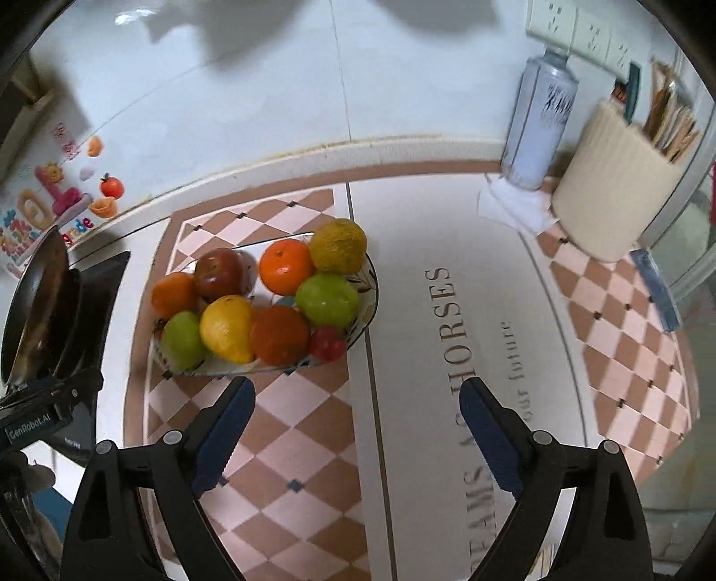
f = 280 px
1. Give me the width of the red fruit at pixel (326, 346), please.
About 3.0 cm.
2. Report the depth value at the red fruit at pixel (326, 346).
The camera is 22.6 cm from the red fruit at pixel (326, 346).
